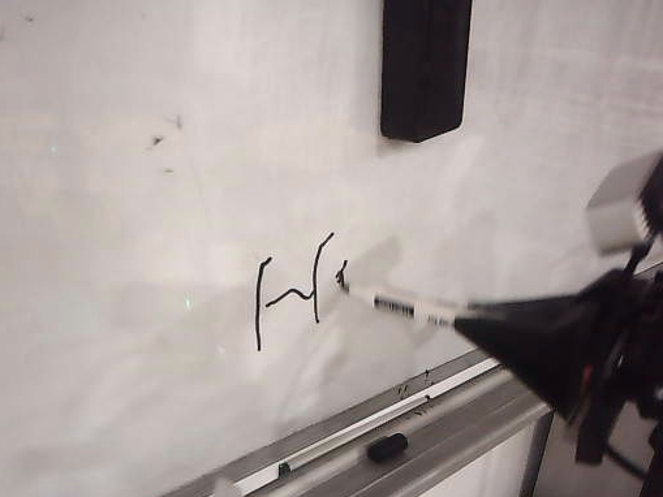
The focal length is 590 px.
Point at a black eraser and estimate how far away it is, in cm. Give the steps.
Position in the image: (425, 65)
Endpoints: (380, 69), (465, 72)
Apparent span = sqrt((465 - 380)**2 + (72 - 69)**2) = 85 px
Real span ~ 5.3 cm
Distance = focal length * real span / apparent span = 590 * 5.3 / 85 = 36.8 cm
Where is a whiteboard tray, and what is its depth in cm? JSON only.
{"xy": [443, 437], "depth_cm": 50.5}
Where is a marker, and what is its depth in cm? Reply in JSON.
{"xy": [404, 308], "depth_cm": 38.8}
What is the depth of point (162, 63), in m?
0.28
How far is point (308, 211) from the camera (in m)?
0.37
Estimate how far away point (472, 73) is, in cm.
41.5
